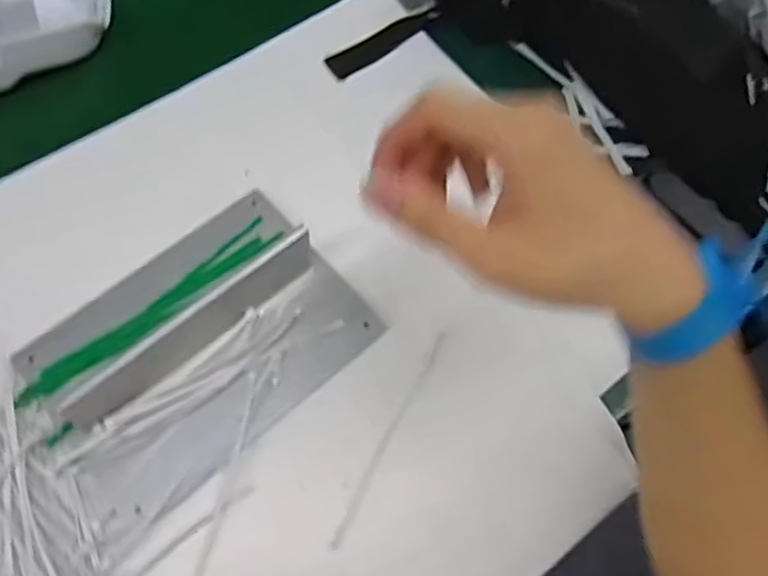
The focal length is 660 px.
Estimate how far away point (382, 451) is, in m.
0.439
